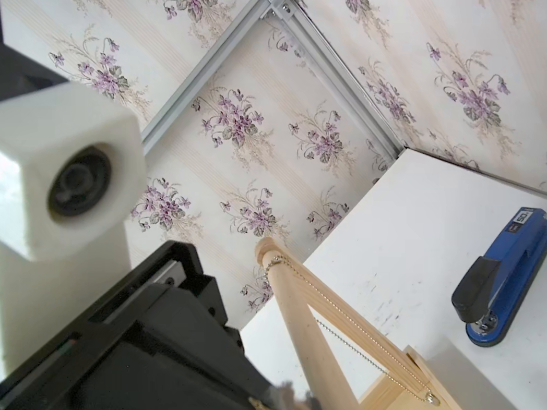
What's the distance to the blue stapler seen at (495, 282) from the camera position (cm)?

37

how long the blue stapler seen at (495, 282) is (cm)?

15

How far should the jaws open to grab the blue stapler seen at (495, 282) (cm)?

6

